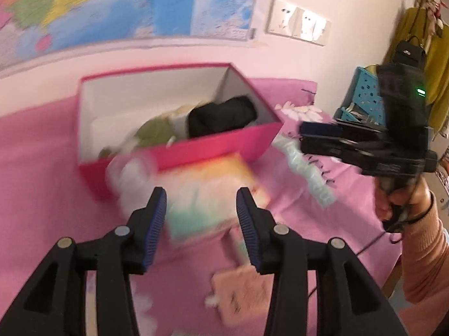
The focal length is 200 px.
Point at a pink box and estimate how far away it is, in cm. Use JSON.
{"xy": [115, 102], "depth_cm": 32.9}
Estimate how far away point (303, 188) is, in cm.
30.0
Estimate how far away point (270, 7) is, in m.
0.33
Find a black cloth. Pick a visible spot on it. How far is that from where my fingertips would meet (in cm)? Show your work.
Where the fingertips would meet: pixel (200, 196), depth ≈ 13.1 cm
Black cloth: pixel (234, 114), depth ≈ 24.4 cm
Ahead = object depth - fingertip depth = 24.4 - 13.1 = 11.3 cm
Right of the fingertips ≈ 4.2 cm
Down from the fingertips ≈ -7.2 cm
Distance = √(ahead² + right² + down²) = √(11.3² + 4.2² + (-7.2)²) = 14.0 cm
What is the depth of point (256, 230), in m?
0.08
